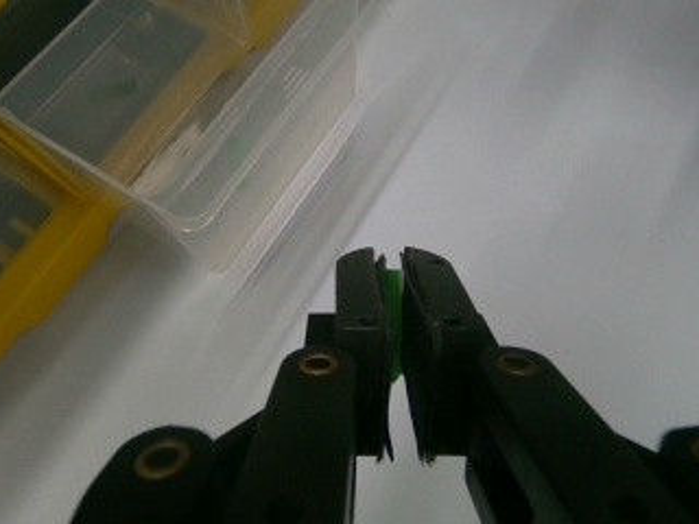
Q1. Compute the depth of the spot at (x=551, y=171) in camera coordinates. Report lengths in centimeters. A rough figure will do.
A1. Estimated at 25 centimeters.

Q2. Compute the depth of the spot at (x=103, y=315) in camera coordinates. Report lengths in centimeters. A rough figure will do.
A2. Estimated at 23 centimeters.

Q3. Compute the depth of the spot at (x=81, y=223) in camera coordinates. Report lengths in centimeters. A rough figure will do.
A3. Estimated at 22 centimeters.

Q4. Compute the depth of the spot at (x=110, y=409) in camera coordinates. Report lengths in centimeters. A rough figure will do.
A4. Estimated at 21 centimeters.

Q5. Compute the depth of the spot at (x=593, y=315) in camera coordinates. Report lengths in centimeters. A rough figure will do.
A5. Estimated at 22 centimeters.

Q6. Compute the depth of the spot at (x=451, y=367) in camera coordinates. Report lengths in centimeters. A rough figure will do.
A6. Estimated at 8 centimeters.

